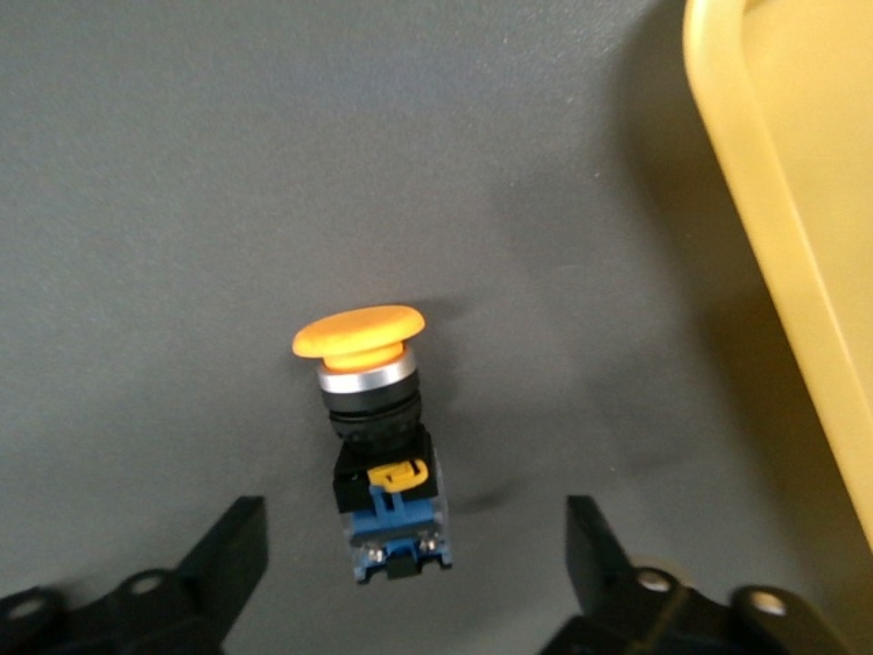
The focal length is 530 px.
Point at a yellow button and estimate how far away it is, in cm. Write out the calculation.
Position in the image: (359, 340)
Opposite edges: (296, 354), (425, 325)
Apparent size = √((425 − 296)² + (354 − 325)²) = 132 px
Real size ≈ 3.8 cm
Depth = focal length × real size ÷ apparent size = 530 × 3.8 ÷ 132 = 15.3 cm
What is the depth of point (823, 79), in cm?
16.4
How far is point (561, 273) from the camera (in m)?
0.176
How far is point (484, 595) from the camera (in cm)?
20.0
